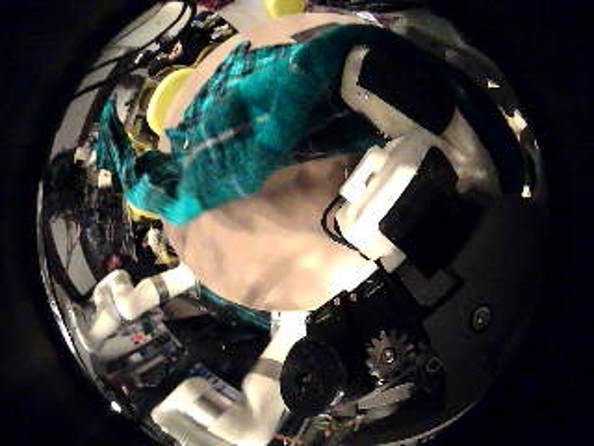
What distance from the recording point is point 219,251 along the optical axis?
29.0 centimetres

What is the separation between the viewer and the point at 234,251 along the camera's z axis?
272mm

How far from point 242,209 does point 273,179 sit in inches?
3.30

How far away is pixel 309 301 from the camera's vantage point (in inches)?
8.81

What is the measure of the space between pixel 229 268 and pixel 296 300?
16.1 centimetres

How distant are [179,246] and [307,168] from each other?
45.2 centimetres

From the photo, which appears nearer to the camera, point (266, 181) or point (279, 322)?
point (266, 181)

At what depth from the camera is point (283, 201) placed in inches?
8.71

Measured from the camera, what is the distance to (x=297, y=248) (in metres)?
0.221

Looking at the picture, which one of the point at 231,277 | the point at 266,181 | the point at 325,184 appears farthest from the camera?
the point at 231,277

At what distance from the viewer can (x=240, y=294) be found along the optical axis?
28.5 cm

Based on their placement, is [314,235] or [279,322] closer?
[314,235]

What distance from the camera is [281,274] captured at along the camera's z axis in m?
0.237

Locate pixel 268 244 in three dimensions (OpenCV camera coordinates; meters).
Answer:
(-0.043, 0.044, 0.240)

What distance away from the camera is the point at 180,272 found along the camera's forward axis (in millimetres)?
417

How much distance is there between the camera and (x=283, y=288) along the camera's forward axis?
240 mm

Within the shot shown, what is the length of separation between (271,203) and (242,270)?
15.6cm

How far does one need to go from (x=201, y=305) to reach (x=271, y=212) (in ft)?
1.856

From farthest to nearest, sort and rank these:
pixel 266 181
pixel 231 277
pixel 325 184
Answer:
pixel 231 277 → pixel 266 181 → pixel 325 184

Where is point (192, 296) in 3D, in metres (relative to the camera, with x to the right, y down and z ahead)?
(-0.430, 0.329, 0.467)

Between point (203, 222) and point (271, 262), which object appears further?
point (203, 222)

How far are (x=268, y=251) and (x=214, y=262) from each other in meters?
0.166

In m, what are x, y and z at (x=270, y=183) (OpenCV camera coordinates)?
(-0.037, -0.060, 0.226)
